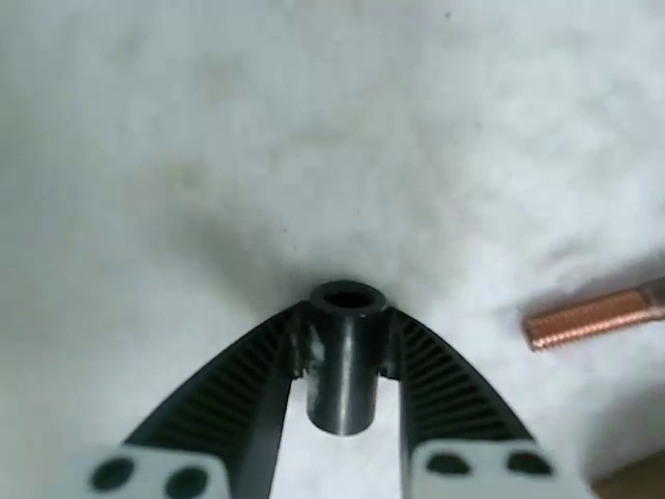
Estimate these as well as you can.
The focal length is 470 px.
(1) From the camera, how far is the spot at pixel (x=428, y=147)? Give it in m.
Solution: The camera is 0.108 m from the spot at pixel (x=428, y=147).
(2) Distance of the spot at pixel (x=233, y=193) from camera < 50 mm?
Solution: No.
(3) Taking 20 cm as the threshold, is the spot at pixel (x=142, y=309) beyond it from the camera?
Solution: No.
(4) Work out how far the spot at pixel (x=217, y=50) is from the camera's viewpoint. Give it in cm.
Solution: Roughly 10.2 cm from the viewpoint.
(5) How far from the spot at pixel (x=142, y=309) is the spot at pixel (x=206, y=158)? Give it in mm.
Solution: approx 45 mm
